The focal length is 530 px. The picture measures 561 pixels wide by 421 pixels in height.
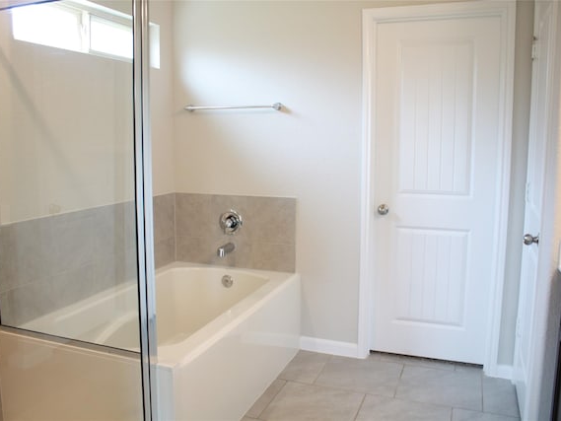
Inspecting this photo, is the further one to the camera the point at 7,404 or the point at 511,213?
the point at 511,213

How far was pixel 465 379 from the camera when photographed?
9.59 feet

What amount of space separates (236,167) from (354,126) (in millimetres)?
786

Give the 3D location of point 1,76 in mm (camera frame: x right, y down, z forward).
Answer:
(-1107, -532, 2090)

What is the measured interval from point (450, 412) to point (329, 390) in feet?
1.96

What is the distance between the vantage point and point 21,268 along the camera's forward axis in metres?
2.19

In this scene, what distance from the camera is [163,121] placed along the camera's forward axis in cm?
337

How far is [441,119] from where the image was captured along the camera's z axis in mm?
2959

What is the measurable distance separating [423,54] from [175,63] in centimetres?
153

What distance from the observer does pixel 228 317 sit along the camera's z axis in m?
2.52

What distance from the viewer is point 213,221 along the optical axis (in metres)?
3.44

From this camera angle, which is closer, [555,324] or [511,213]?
[555,324]

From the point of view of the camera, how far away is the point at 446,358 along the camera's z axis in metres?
3.13

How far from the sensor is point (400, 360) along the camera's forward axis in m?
3.16

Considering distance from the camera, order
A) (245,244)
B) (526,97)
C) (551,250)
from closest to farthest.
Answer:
1. (551,250)
2. (526,97)
3. (245,244)

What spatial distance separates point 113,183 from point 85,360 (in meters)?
0.74

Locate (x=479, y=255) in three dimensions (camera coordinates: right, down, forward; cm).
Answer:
(111, 25, 298)

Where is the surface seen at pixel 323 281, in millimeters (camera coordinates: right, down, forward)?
(264, 433, 3250)

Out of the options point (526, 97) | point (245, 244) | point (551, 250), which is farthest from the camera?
point (245, 244)

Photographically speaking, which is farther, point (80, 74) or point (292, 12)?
point (292, 12)

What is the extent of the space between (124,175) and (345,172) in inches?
55.3

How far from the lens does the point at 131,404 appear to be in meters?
2.12

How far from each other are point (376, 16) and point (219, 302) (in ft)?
6.28
